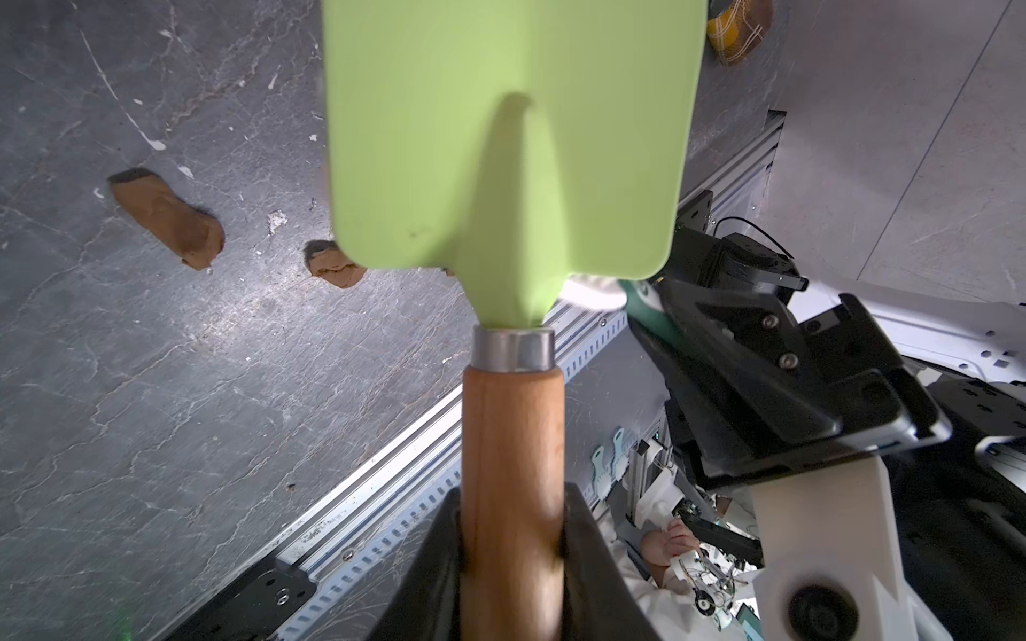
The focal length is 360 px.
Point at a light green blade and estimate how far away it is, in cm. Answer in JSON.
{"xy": [511, 112], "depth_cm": 6.7}
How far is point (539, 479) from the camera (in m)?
0.067
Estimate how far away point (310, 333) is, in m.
0.224
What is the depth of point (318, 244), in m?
0.205
